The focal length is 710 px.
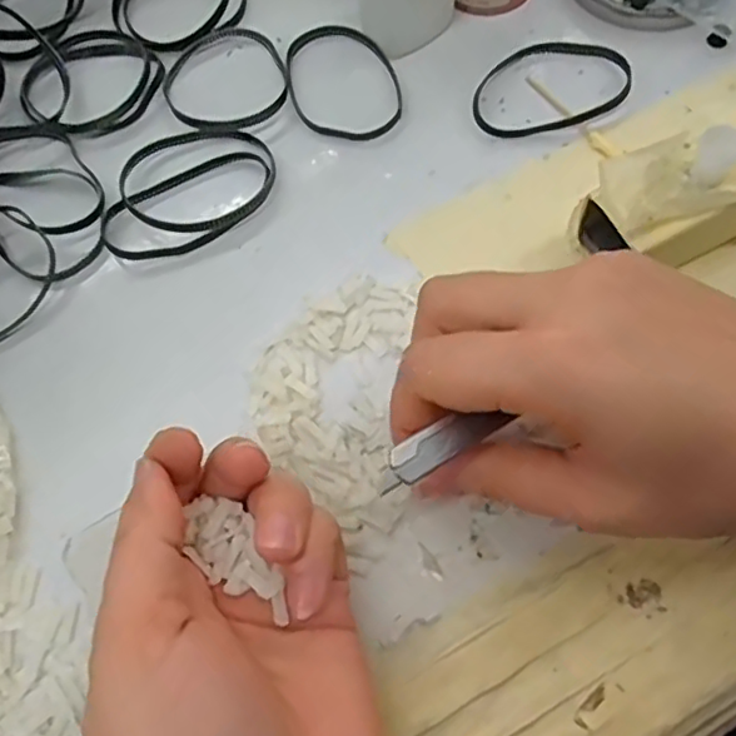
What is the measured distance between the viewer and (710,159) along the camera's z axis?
241 millimetres

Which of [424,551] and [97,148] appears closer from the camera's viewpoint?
[424,551]

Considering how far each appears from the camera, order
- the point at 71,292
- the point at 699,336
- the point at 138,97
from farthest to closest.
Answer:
the point at 138,97 > the point at 71,292 > the point at 699,336

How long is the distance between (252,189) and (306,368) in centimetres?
8.5

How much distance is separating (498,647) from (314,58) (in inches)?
10.18

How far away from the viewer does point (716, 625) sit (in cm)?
22.1

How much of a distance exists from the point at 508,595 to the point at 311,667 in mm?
71

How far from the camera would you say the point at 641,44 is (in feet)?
1.043

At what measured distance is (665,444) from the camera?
173 millimetres

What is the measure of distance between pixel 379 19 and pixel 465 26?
0.044 m

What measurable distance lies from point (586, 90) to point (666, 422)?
19.6cm

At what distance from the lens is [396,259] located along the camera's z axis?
0.282 metres

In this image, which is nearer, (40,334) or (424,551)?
(424,551)

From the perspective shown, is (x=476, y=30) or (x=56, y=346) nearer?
(x=56, y=346)

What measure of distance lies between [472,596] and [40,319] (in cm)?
19.5

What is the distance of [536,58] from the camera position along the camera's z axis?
31.8 centimetres

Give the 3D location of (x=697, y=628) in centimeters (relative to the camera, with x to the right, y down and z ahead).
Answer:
(10.2, 8.1, 22.1)

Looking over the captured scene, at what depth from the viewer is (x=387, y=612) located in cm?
22.8

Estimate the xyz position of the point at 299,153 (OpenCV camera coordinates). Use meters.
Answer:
(-0.029, -0.092, 0.306)

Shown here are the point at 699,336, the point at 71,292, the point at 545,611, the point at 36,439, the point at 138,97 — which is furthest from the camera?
the point at 138,97

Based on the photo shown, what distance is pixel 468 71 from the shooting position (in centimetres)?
32.2

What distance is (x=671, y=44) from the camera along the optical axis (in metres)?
0.315

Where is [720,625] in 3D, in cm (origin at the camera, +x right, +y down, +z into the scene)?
(10.9, 8.0, 22.1)
